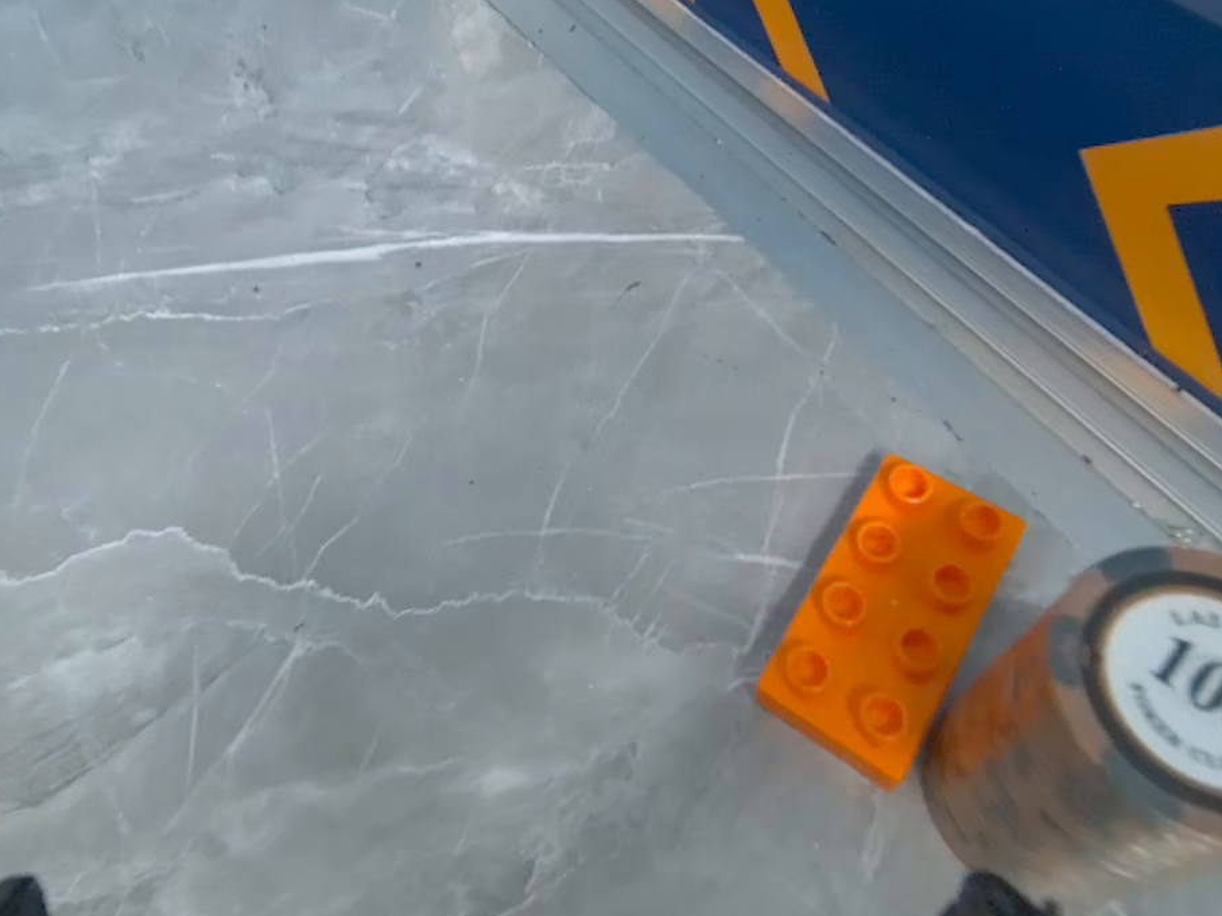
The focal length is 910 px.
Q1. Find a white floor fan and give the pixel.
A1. This photo doesn't show any white floor fan.

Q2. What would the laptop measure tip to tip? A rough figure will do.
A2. There isn't a laptop in this view.

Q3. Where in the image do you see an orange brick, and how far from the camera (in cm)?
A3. (889,614), 20 centimetres

